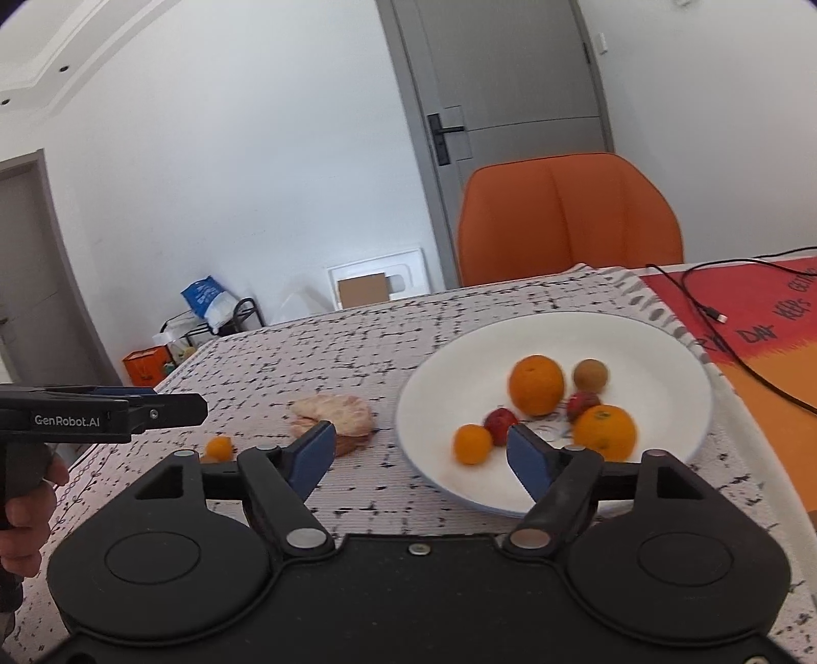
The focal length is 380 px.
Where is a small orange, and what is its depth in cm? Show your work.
Position in the image: (537, 379)
Edges: (519, 409), (553, 360)
Apparent size = √((553 - 519)² + (409 - 360)²) = 60 px
True size ≈ 3.9 cm
Depth = focal length × true size / apparent size = 380 × 3.9 / 60 = 24.7 cm
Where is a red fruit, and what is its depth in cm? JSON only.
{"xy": [580, 402], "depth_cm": 22.1}
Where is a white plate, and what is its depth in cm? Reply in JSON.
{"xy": [659, 381], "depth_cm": 22.4}
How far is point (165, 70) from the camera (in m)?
1.38
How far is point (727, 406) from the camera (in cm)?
19.3
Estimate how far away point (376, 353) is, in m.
0.41
